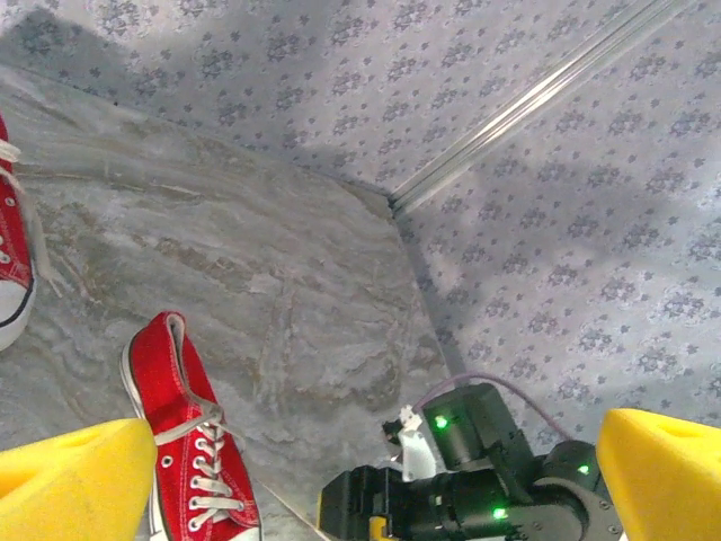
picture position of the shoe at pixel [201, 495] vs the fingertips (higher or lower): lower
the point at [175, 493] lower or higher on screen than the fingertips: lower
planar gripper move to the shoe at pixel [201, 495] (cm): 13.9 left / 25.1 down
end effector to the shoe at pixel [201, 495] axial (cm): 17.6
